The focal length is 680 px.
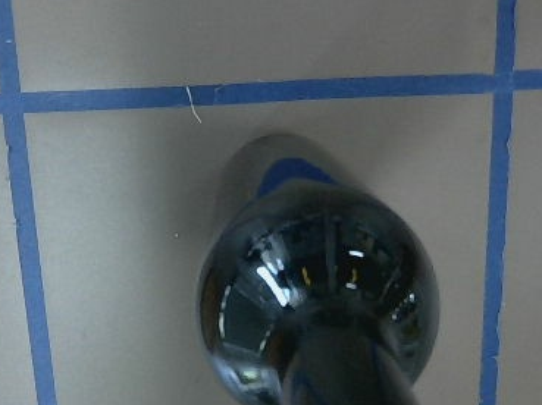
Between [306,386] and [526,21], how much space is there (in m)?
0.26

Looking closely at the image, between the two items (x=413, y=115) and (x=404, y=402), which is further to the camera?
(x=413, y=115)

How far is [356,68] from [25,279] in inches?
7.83

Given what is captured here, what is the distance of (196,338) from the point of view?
36.1cm

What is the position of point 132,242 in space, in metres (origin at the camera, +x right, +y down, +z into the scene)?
(-0.071, 0.021, 0.347)

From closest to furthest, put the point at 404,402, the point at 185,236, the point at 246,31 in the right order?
the point at 404,402 < the point at 246,31 < the point at 185,236

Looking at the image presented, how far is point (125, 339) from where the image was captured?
359 millimetres

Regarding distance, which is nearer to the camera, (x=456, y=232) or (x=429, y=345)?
(x=429, y=345)

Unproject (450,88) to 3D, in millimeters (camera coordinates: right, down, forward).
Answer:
(89, -56, 338)

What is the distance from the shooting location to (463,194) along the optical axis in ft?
1.15

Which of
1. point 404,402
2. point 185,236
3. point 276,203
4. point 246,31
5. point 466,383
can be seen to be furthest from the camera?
point 466,383

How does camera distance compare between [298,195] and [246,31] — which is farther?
[246,31]

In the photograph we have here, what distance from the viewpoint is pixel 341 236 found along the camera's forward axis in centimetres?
18.7

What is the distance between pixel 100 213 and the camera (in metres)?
0.34

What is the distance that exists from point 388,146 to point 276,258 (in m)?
0.17

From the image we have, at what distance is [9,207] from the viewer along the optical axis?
0.34 metres

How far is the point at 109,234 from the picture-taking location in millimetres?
345

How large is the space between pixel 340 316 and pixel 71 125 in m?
0.21

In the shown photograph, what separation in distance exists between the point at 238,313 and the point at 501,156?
8.36 inches

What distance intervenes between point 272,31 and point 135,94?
0.239 feet

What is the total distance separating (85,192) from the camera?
0.34m

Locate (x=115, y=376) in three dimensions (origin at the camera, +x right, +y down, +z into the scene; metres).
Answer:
(-0.084, 0.094, 0.364)

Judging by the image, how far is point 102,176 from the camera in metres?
0.34
